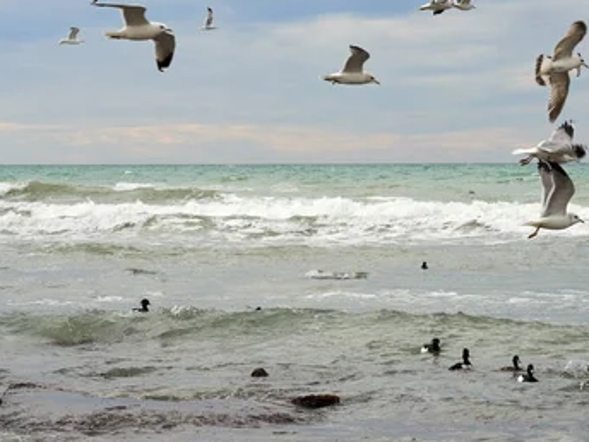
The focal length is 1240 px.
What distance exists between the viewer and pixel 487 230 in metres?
37.1

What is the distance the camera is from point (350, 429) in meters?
11.5

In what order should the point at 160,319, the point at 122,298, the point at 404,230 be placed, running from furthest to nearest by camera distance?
the point at 404,230 > the point at 122,298 > the point at 160,319

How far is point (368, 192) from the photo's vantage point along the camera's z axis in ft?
176

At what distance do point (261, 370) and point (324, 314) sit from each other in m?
4.67

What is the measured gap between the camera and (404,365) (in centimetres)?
1540

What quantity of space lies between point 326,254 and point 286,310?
11.8 metres

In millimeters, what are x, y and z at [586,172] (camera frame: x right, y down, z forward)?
(17847, -2993, 74831)

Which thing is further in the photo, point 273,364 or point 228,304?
point 228,304

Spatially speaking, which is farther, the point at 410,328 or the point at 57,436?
the point at 410,328

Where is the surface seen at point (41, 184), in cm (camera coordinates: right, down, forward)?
(-1118, -163, 5562)

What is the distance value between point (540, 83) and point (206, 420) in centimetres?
452

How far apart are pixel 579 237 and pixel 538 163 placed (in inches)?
916

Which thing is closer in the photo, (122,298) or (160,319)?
(160,319)

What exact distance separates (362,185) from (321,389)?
153 feet

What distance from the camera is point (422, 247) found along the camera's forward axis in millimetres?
32509

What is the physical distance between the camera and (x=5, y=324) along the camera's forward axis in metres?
19.4

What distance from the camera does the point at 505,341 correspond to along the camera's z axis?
55.6 feet

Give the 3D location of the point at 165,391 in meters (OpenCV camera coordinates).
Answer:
(-1.42, 1.88, 13.71)

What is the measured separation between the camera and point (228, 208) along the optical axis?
47.5 metres

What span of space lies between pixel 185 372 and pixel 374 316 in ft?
14.3

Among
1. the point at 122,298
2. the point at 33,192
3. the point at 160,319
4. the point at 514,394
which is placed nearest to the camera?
the point at 514,394

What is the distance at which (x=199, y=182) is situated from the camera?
248 ft
